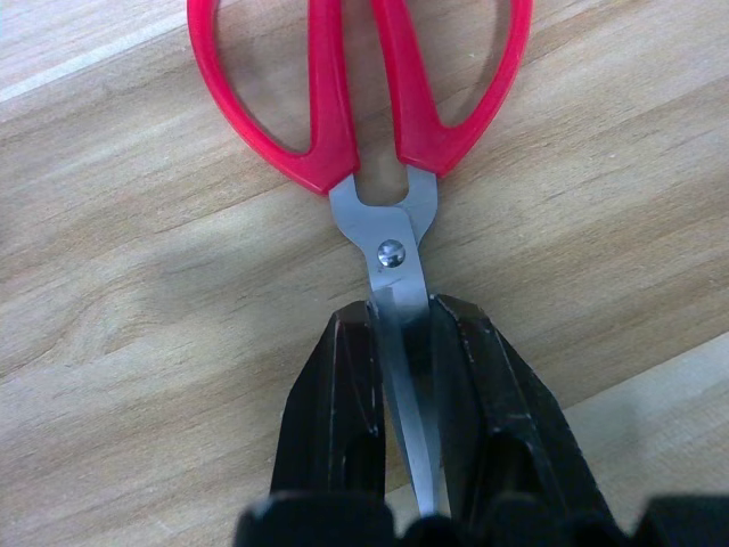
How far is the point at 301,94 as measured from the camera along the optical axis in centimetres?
12.0

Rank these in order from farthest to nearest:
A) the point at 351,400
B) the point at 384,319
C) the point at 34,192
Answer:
the point at 34,192
the point at 384,319
the point at 351,400

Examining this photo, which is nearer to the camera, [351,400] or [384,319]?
[351,400]

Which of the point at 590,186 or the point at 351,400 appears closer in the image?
the point at 351,400

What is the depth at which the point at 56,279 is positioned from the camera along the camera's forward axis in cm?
11.8

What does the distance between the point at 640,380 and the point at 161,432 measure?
0.117 m

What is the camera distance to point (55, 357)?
0.378 feet

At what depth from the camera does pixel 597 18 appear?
0.385 ft

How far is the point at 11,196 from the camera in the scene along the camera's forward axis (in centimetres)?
12.1

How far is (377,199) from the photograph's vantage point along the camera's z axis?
11.1 cm

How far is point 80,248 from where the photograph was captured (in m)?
0.118

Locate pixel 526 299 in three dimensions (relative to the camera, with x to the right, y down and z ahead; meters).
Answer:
(0.039, 0.005, 0.109)

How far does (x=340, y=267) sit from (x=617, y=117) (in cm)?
8.1

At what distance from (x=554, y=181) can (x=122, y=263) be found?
113 mm

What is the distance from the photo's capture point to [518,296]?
0.109 metres

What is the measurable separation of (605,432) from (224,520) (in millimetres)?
93

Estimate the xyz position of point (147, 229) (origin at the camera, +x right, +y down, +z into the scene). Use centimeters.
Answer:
(-5.7, -1.3, 11.8)

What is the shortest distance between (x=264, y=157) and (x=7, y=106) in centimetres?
7.9

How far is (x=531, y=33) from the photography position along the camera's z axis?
11.8 centimetres

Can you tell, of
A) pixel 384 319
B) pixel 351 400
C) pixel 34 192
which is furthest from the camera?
pixel 34 192

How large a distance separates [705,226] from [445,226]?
0.064 m

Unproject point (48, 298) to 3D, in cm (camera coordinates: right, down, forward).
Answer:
(-8.3, 0.5, 11.7)

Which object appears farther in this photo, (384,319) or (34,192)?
(34,192)
